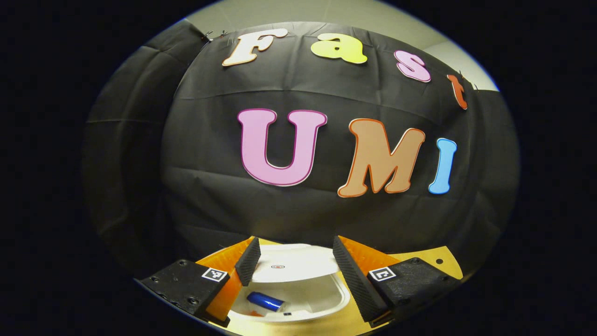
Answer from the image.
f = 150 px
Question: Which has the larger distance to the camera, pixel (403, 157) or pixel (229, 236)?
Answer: pixel (229, 236)

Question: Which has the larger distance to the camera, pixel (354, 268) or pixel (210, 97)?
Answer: pixel (210, 97)

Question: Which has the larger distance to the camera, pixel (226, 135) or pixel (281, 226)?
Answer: pixel (281, 226)

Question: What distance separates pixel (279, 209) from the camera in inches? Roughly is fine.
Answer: 21 inches

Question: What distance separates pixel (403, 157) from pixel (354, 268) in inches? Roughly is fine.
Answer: 19 inches

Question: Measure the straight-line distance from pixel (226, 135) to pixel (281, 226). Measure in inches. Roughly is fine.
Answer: 18 inches

